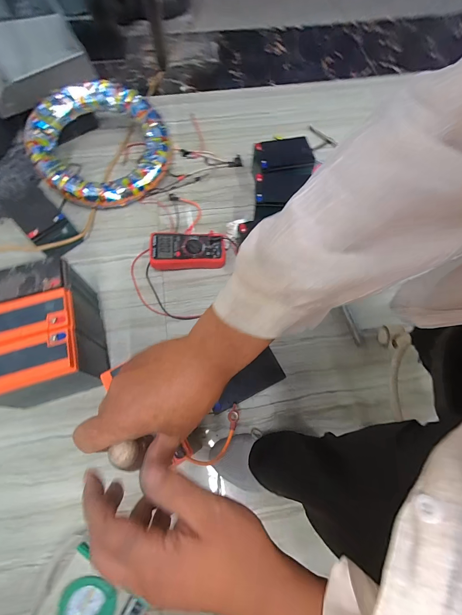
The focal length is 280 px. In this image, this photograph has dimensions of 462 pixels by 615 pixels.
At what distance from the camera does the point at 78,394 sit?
0.631 m

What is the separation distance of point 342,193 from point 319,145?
2.990ft

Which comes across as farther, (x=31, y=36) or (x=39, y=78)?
(x=31, y=36)

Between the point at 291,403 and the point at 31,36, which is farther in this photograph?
the point at 31,36

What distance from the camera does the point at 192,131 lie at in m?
0.984

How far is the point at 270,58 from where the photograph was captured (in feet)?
3.867

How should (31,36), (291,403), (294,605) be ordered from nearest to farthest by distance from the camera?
1. (294,605)
2. (291,403)
3. (31,36)

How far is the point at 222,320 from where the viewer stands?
220mm

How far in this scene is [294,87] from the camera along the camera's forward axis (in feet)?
3.528

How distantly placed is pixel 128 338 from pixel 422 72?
4.811 ft

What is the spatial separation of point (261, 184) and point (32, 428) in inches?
31.01

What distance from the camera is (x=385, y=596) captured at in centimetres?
14.3

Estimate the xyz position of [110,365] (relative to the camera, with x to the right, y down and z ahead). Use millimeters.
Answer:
(-279, 135, 652)

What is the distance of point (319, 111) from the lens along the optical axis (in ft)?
3.293

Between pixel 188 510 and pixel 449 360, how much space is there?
0.468 meters

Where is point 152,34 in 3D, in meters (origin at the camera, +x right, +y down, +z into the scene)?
(-0.327, -1.138, 1.176)

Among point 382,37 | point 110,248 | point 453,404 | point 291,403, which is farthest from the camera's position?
point 382,37

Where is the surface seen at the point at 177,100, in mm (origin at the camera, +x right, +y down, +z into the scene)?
(-197, -759, 1034)

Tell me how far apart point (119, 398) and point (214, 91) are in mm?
1237

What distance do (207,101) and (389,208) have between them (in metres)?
1.136

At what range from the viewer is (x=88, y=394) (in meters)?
0.636

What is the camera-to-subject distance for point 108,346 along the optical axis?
0.675 m
